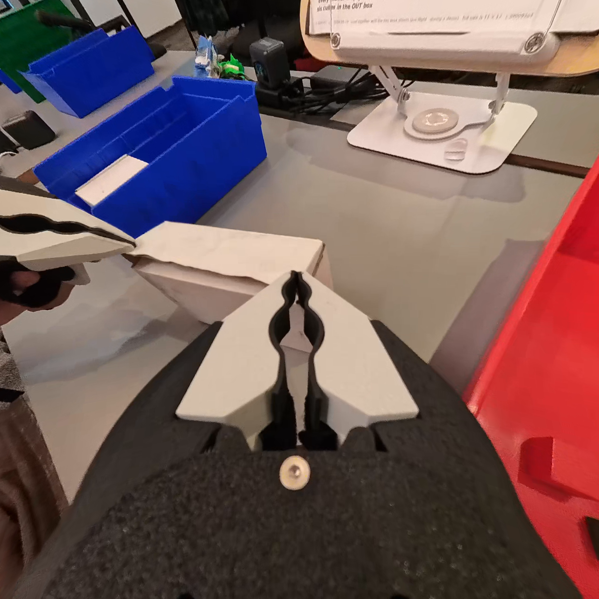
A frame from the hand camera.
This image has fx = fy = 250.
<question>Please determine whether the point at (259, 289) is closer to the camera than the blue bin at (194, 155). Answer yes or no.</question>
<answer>yes</answer>
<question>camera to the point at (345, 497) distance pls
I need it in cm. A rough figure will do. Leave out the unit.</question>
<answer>5</answer>
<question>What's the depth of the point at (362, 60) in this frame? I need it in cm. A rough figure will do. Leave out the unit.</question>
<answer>29</answer>
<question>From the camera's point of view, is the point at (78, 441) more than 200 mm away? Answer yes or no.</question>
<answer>yes</answer>
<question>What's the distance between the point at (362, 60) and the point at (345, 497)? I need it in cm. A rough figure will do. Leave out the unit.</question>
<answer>40</answer>
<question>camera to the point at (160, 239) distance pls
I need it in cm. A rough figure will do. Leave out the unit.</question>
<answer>21</answer>
